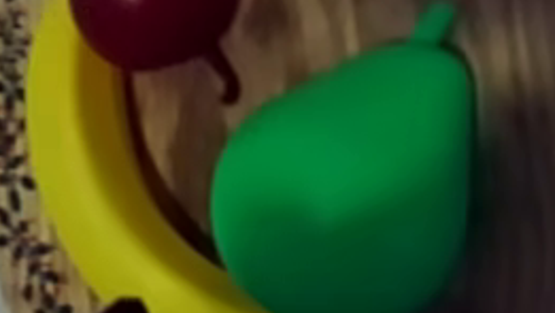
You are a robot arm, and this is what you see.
(1) narrower than 170 mm, the pear at 341,184? (yes/no)
Solution: yes
(2) what is distance of the pear at 341,184 to the camera
Solution: about 190 mm
